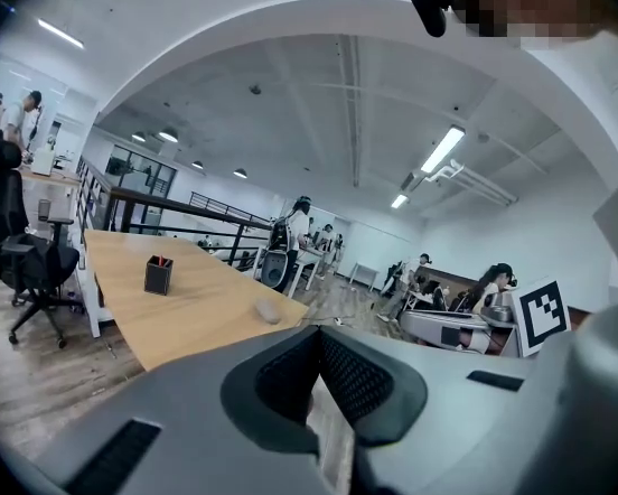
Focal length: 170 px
Q1. 100 centimetres: is pixel 427,152 farther than that from the camera? (Y/N)
A1. Y.

Q2. How much depth separates pixel 300,220 from pixel 337,271? I need it in cm. A rough figure will do. Spell it out.
A2. Three hundred seventy-eight centimetres.

Q3. From this vantage point, how far off is pixel 314,164? I need it in cm. A rough figure will do. Spell it out.
A3. Five hundred thirty-nine centimetres.

Q4. Can you see whether pixel 223,136 or pixel 402,152 is farther from the camera?
A4. Pixel 223,136.

